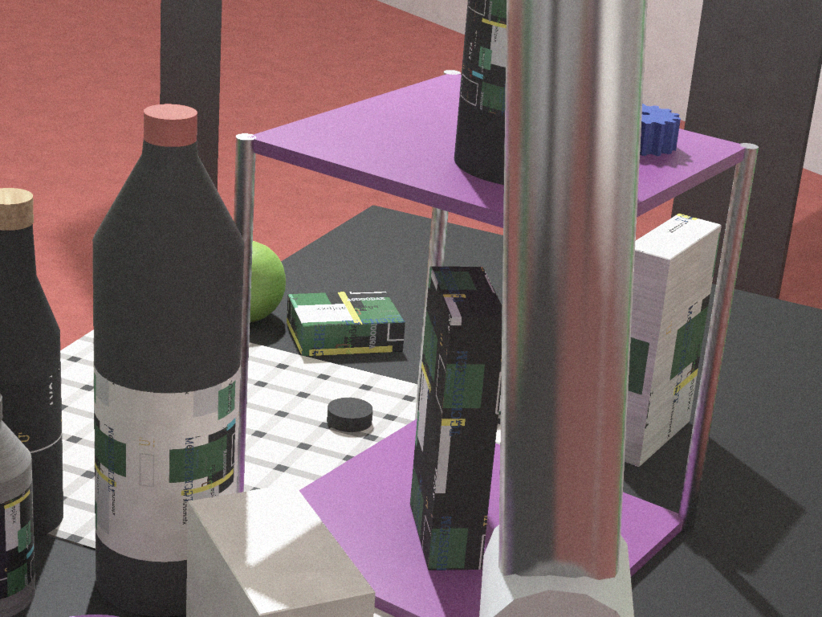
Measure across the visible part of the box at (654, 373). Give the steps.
True size ≈ 19.5 cm
Endpoints: (640, 464), (681, 214)
Size in pixels = √((681 - 640)² + (464 - 214)²) = 253 px
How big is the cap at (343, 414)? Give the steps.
True size ≈ 3.5 cm
Endpoints: (327, 414), (372, 414)
Size in pixels = 372 - 327 = 45 px
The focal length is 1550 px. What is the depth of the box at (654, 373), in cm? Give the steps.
Distance from the camera = focal length × true size / size in pixels = 1550 × 19.5 / 253 = 119.5 cm
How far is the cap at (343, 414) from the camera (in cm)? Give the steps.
Distance from the camera = focal length × true size / size in pixels = 1550 × 3.5 / 45 = 120.6 cm
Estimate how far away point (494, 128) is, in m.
0.875
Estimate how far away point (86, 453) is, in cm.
113.7
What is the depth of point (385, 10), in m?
5.725
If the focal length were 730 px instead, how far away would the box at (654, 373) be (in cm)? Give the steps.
Distance from the camera = focal length × true size / size in pixels = 730 × 19.5 / 253 = 56.3 cm
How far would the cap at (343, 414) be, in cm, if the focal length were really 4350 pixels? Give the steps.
Distance from the camera = focal length × true size / size in pixels = 4350 × 3.5 / 45 = 338.3 cm
